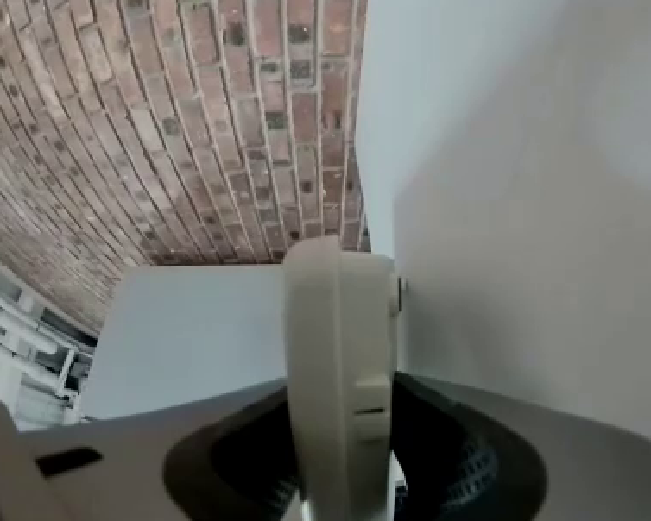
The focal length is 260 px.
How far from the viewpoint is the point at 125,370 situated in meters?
0.587

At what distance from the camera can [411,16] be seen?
0.156 m

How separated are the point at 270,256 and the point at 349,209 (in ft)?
1.059

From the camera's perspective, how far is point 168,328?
66.1cm

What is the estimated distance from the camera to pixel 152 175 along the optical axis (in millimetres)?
585

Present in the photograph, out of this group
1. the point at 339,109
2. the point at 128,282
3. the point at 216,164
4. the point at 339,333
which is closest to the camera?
the point at 339,333

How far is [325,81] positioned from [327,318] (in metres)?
0.501

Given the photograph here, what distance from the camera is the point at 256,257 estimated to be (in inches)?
34.36

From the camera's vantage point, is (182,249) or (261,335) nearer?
(261,335)

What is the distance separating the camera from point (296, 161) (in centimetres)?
57.6

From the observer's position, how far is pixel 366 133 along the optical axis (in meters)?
0.383

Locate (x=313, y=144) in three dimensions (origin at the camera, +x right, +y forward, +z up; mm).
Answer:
(-30, 539, 252)

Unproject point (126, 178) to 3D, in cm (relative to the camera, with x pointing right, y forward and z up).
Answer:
(-51.8, 58.6, 20.6)

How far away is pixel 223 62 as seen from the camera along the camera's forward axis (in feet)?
1.293

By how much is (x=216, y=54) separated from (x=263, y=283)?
22.12 inches

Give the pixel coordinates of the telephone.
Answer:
[337, 383]

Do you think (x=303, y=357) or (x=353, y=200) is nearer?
(x=303, y=357)

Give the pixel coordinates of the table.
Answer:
(636, 161)

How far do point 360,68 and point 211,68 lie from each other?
0.272 metres
